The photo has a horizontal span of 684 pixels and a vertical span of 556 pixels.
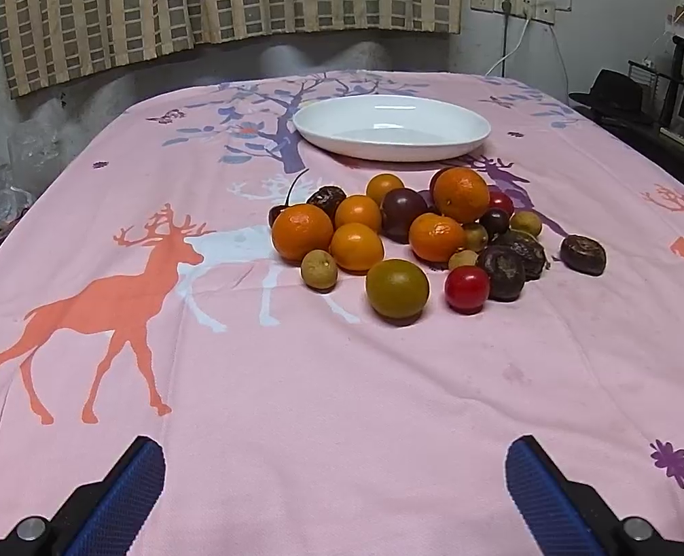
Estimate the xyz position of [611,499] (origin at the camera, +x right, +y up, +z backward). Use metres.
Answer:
(0.126, -0.097, -0.143)

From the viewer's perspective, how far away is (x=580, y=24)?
1.163m

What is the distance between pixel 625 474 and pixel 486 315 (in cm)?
13.8

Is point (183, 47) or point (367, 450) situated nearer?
point (367, 450)

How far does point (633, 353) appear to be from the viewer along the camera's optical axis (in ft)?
0.753

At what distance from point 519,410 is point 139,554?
202 mm

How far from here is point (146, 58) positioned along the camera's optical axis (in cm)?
95.6

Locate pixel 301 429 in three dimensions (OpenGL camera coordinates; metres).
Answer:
(-0.020, -0.075, -0.198)

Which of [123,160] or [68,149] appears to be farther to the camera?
[68,149]

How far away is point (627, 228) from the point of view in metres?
0.363

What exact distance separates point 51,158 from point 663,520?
1.462 metres

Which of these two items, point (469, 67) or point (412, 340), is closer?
point (412, 340)

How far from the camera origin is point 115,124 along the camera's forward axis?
2.134 ft

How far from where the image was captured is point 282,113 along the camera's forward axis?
24.84 inches

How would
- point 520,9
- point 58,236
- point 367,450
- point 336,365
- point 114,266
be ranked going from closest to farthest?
point 367,450 < point 336,365 < point 114,266 < point 58,236 < point 520,9

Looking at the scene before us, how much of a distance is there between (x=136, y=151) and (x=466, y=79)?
70.8 centimetres

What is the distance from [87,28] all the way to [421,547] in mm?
1425

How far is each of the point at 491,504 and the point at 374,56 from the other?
1.336 metres

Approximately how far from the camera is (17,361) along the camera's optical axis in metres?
0.230

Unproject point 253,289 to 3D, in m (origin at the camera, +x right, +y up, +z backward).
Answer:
(-0.062, -0.007, -0.290)

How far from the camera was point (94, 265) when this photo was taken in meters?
0.321

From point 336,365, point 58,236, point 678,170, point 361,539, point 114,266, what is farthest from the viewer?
point 678,170

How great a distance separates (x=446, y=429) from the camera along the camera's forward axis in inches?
7.63
